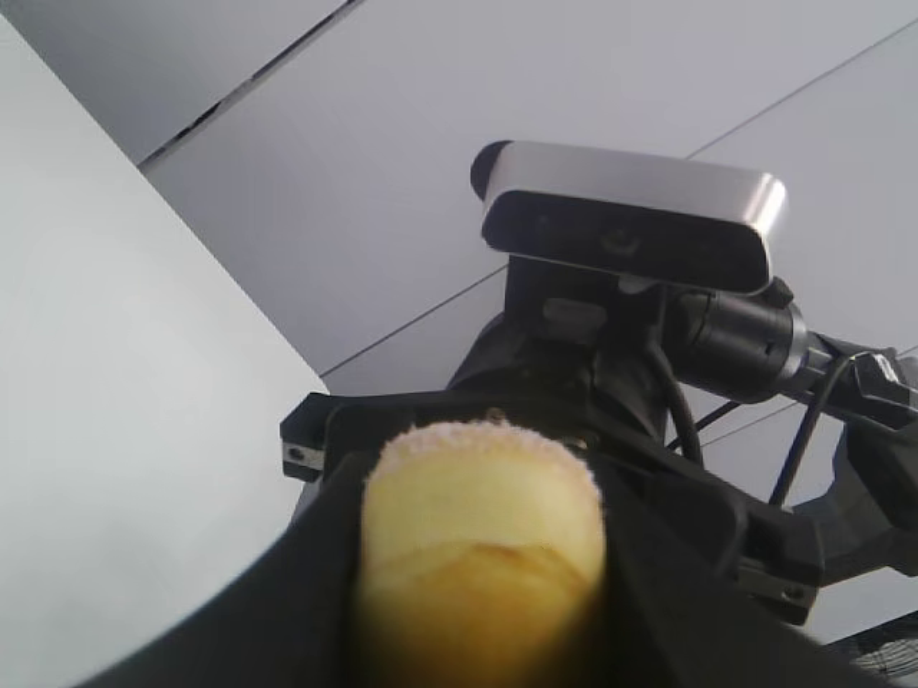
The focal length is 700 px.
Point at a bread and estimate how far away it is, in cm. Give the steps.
Position in the image: (482, 531)
Opposite edges: (360, 553), (606, 553)
Span in the image = 606 - 360 = 246 px
True span ≈ 3.0 cm
Distance = focal length × true span / span in the image = 700 × 3.0 / 246 = 8.5 cm
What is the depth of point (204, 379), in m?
0.585
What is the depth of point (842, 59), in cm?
75.7
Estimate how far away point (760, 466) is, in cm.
101.4
